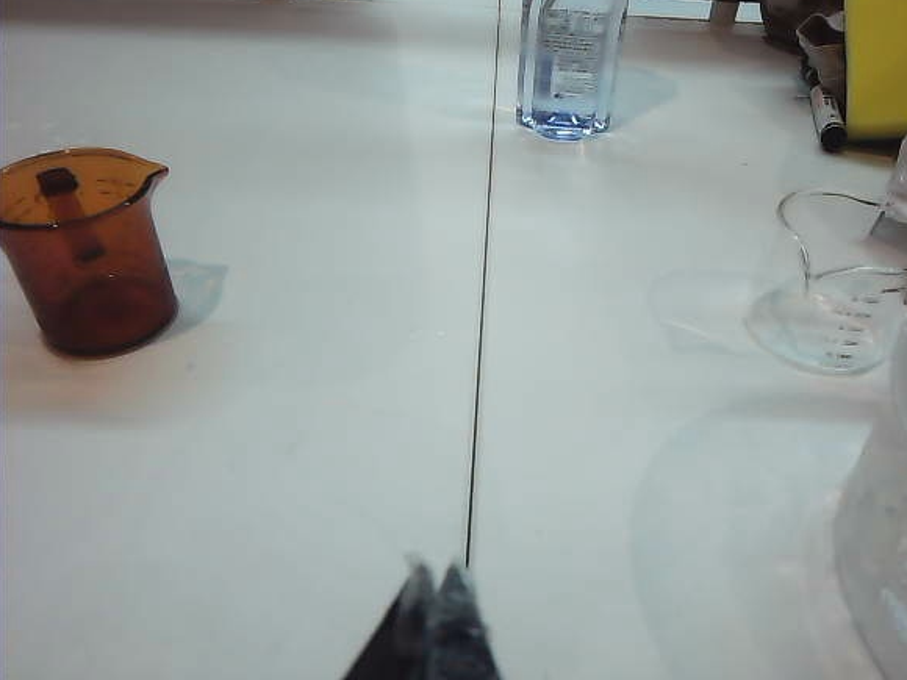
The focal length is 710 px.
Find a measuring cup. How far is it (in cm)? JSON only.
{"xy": [75, 222], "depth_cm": 24.2}
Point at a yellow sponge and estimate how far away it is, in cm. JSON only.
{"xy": [906, 27], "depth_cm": 44.2}
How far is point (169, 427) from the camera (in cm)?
25.2
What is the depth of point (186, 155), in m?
0.41
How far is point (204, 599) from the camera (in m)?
0.20
